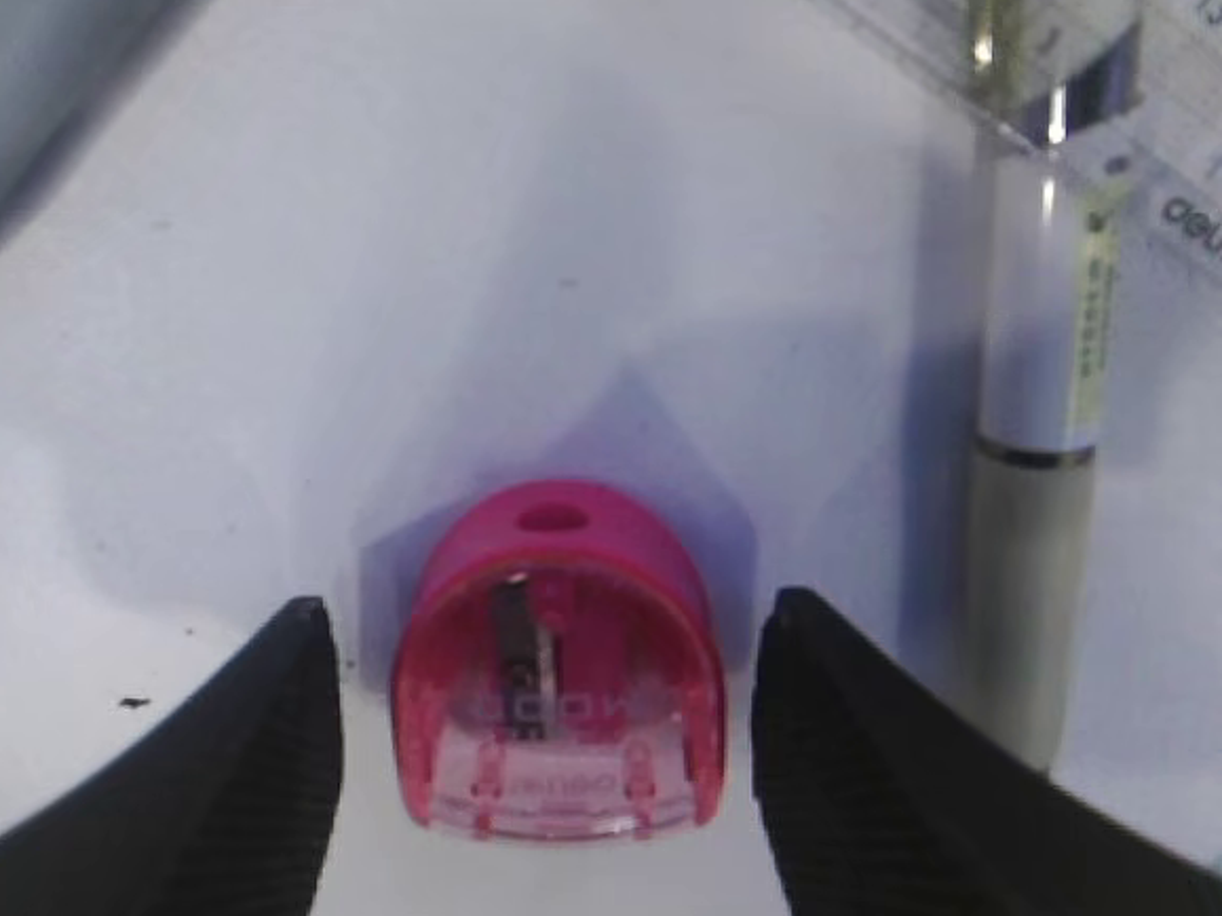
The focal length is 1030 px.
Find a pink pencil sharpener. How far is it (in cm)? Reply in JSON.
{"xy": [558, 682], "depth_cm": 11.3}
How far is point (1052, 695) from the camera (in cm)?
11.7
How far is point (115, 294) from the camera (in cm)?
11.7
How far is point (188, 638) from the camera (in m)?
0.132
